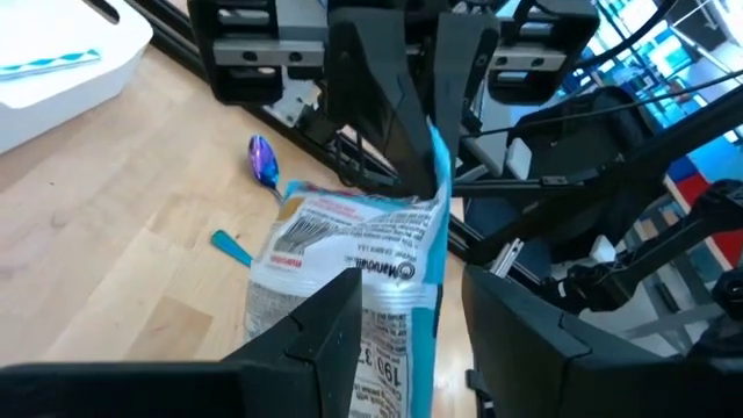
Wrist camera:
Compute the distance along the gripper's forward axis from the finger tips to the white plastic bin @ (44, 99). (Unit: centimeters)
That'd be 20.8 centimeters.
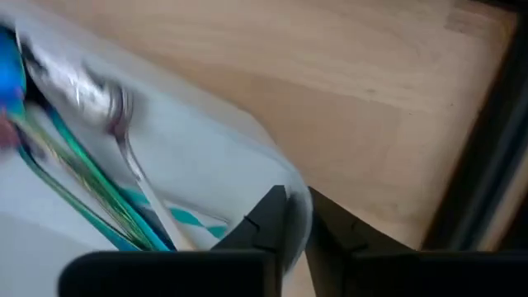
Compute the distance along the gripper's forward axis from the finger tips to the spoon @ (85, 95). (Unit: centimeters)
That'd be 4.5 centimeters.
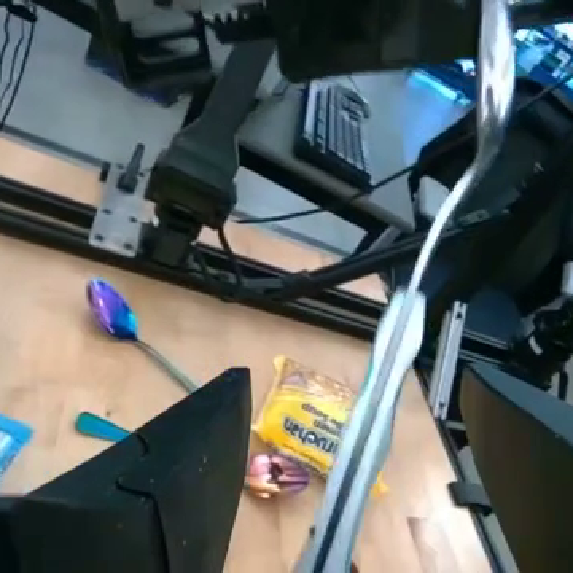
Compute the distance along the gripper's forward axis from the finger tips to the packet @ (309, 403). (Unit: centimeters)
That'd be 33.7 centimeters.
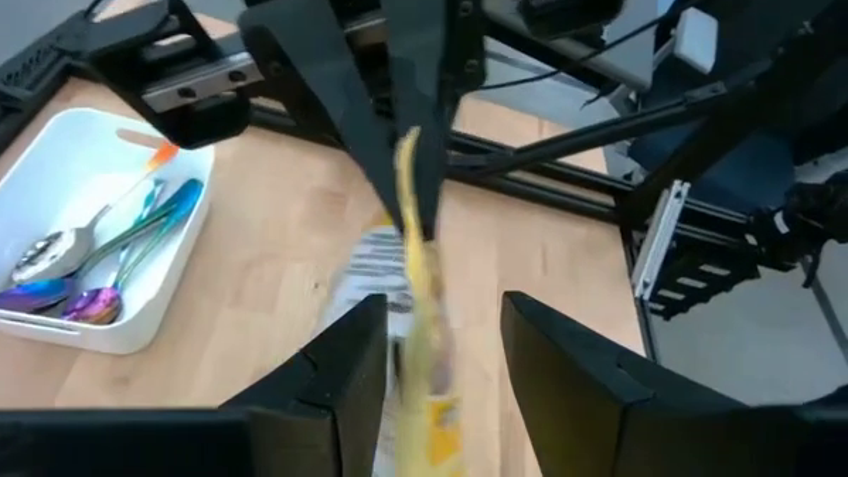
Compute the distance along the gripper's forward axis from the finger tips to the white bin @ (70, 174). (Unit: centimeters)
That'd be 31.4 centimeters.
